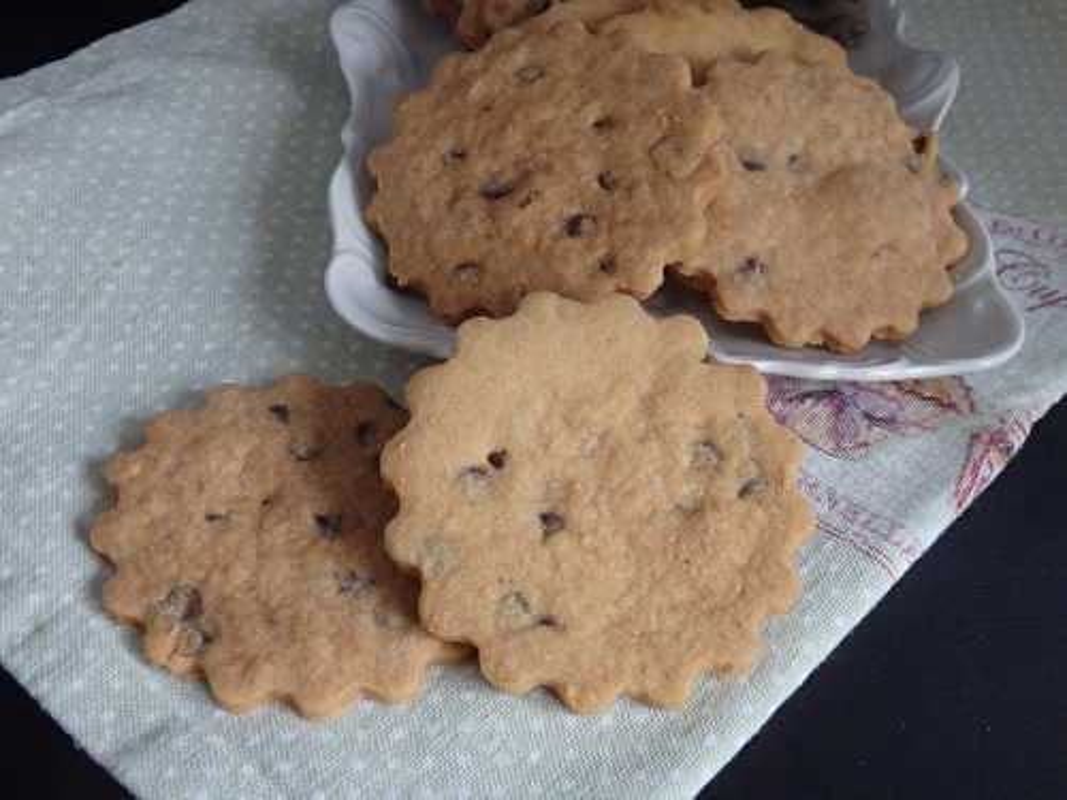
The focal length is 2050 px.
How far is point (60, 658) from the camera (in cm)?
37.0
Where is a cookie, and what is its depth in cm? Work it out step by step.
Pixel: (596, 502)
Endpoints: (421, 374), (758, 626)
Size in the image = √((758 − 421)² + (626 − 374)²) = 421 px
Physical size ≈ 7.6 cm
Depth = focal length × physical size / size in the image = 2050 × 7.6 / 421 = 37.0 cm
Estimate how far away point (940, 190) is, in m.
0.42
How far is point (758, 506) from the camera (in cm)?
37.3
